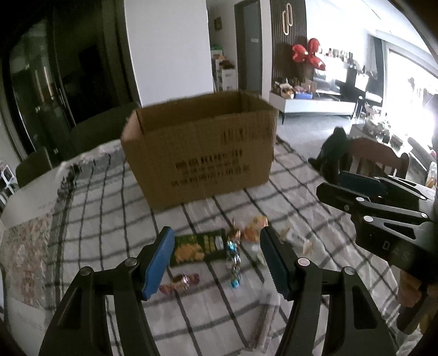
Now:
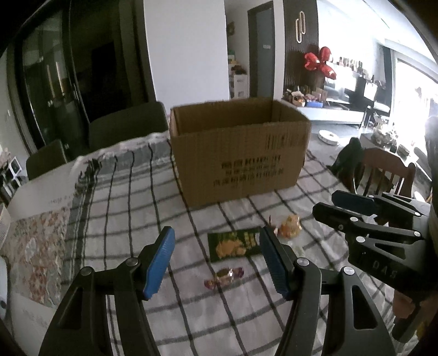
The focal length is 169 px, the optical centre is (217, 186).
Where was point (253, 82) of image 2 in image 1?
[241, 76]
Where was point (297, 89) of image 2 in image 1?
[286, 82]
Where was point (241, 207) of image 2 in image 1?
[205, 208]
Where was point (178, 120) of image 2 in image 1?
[141, 120]
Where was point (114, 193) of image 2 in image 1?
[90, 197]
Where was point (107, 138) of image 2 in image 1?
[88, 142]
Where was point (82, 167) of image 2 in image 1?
[64, 173]
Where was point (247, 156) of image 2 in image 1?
[202, 154]
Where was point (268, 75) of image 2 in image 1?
[256, 69]
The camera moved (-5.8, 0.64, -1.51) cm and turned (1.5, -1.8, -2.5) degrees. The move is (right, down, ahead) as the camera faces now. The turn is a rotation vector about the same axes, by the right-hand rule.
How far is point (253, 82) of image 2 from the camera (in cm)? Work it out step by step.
In image 1: (241, 76)
Lens distortion: too large to triangulate
Depth by eye ≈ 289.6 cm
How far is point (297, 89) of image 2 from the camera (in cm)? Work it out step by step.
In image 1: (286, 82)
Lens distortion: too large to triangulate
Depth by eye ≈ 192.3 cm
